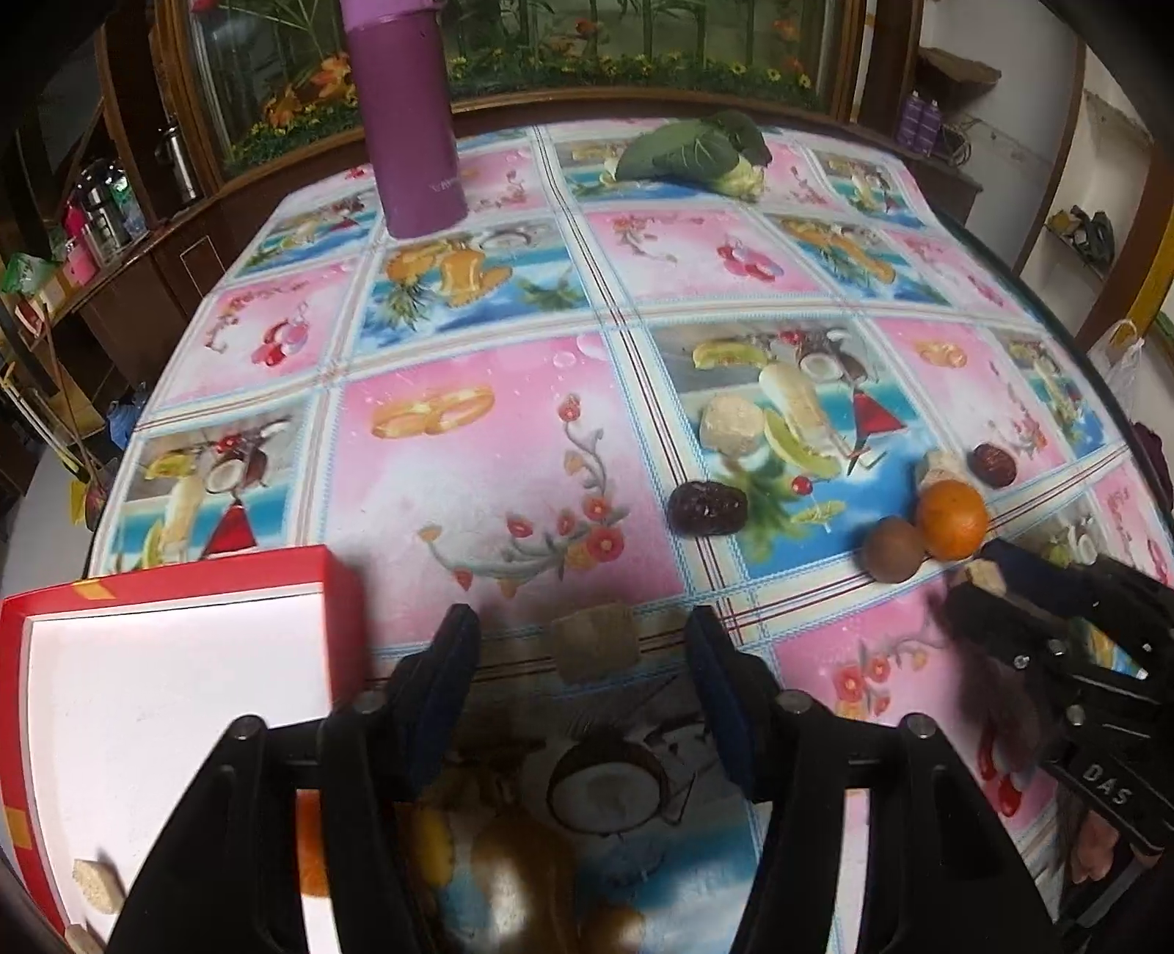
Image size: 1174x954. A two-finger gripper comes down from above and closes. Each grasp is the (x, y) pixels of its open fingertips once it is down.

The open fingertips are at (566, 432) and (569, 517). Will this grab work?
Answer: No

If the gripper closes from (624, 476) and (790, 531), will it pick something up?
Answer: Yes

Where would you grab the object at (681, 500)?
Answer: [[697, 473], [710, 567]]

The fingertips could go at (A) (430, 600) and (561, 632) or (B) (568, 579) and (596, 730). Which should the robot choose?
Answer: B

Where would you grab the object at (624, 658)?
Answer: [[580, 590], [609, 714]]

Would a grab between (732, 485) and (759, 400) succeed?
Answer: Yes

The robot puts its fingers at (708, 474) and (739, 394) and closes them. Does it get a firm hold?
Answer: Yes

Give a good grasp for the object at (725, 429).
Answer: [[676, 412], [782, 454]]

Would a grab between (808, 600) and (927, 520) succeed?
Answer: No

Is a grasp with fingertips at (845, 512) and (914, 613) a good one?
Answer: Yes

